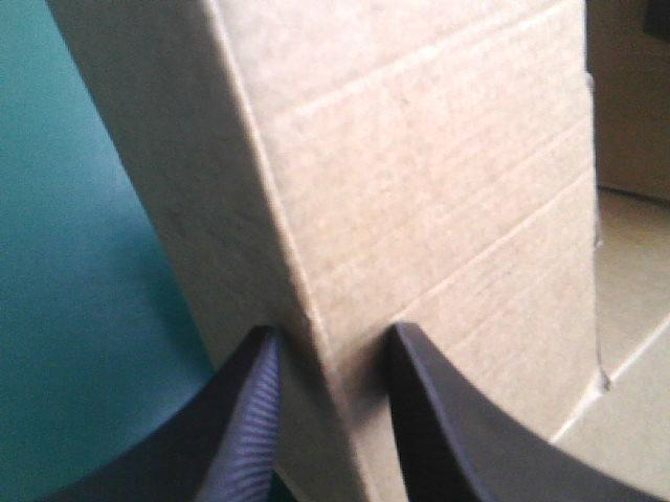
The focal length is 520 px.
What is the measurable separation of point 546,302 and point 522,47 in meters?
0.076

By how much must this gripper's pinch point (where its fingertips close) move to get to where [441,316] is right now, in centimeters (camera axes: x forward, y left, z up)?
(0.7, -2.6, 0.9)

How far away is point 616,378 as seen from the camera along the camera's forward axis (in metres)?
0.198

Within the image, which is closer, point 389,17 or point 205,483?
point 205,483

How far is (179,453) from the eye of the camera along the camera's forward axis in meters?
0.069

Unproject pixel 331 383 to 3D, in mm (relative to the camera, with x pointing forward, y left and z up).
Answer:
(111, 0, -34)

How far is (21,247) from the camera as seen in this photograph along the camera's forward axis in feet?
0.914

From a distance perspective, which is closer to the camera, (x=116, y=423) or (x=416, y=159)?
(x=416, y=159)

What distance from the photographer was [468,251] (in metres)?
0.129

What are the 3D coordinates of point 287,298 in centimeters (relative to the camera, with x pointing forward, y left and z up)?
(10.6, 0.9, -1.5)

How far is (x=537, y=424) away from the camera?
0.170 metres

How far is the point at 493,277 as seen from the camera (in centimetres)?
13.7

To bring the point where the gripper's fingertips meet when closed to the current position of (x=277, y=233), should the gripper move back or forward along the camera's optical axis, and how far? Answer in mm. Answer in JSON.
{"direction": "back", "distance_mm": 24}

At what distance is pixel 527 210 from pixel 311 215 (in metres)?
0.071

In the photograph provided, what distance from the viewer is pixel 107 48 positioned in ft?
0.413

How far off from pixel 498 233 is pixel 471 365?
0.120 feet

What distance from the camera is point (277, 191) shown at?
0.092 meters

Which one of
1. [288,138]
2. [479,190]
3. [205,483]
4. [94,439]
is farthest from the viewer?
[94,439]

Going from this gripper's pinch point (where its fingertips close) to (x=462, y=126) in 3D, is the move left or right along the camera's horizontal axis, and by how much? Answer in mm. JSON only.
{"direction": "right", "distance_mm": 28}

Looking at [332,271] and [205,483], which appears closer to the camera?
[205,483]

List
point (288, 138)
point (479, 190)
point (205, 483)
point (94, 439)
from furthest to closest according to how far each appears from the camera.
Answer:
point (94, 439), point (479, 190), point (288, 138), point (205, 483)

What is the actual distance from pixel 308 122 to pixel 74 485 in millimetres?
64

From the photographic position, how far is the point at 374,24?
0.097 meters

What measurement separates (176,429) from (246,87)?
5.4 cm

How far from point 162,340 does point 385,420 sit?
0.677 feet

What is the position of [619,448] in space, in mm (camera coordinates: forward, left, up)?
(174, -96, -74)

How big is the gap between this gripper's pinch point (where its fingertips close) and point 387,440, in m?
0.024
